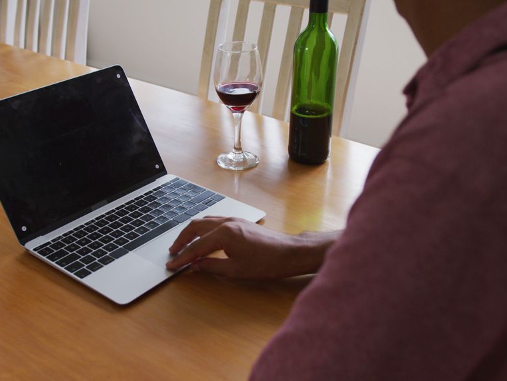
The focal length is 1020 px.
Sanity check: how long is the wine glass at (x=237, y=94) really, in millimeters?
196 millimeters
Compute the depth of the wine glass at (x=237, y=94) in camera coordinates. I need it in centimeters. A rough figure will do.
155 centimeters
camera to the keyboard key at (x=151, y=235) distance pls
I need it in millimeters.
1375 millimeters
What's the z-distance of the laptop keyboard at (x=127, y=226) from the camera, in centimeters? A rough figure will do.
139 centimeters
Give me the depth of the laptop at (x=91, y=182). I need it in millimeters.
1430 millimeters
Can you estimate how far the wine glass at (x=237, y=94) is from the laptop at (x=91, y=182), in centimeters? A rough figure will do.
27 centimeters
